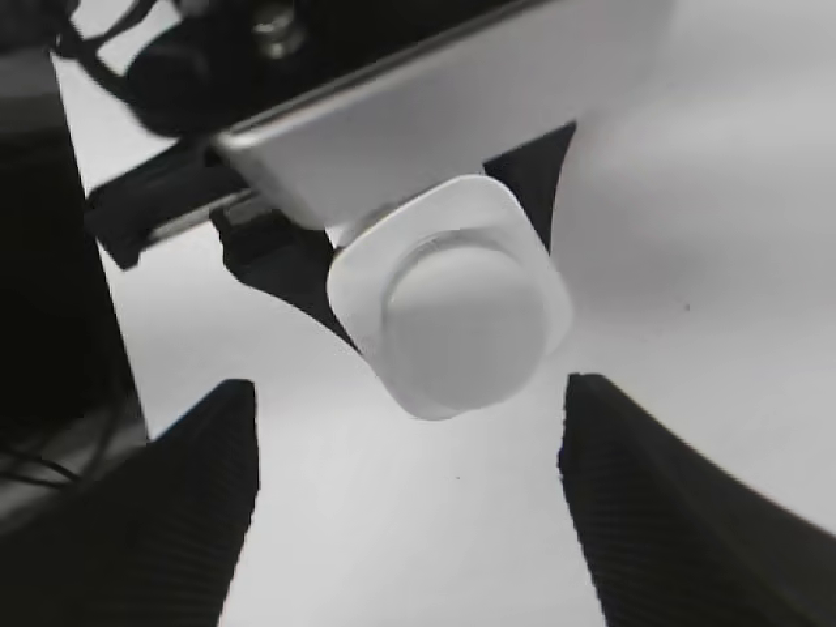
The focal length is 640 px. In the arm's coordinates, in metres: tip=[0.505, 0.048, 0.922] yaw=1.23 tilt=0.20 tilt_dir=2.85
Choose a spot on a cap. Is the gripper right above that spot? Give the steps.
Cap: at (464, 321)
Going straight down, the gripper lands at: (413, 364)
Error right in the picture: about 0.012 m
Error up in the picture: about 0.010 m
Picture right, in the arm's axes = (cos(yaw), sin(yaw)) = (cos(1.23), sin(1.23)) = (0.334, 0.942)
Picture up, in the arm's axes = (-sin(yaw), cos(yaw)) = (-0.942, 0.334)
Move = error right * picture right + error up * picture up = 0.012 * (0.334, 0.942) + 0.010 * (-0.942, 0.334) = (-0.005, 0.015) m
New position = tip + move = (0.505, 0.048) + (-0.005, 0.015) = (0.500, 0.063) m
Length of the move = sqrt((-0.005)^2 + 0.015^2) = 0.016 m
Lined up (within 0.02 m)? 0.016 < 0.02, so yes
